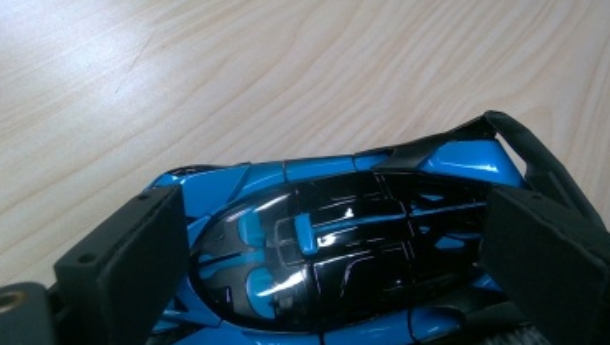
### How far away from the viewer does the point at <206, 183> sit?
11.0 centimeters

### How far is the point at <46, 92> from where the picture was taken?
15.7 centimeters

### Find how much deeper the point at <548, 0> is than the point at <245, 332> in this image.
14.9 centimeters

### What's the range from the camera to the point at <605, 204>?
15.0 centimeters

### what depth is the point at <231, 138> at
15.2 centimeters

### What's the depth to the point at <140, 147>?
14.5 centimeters

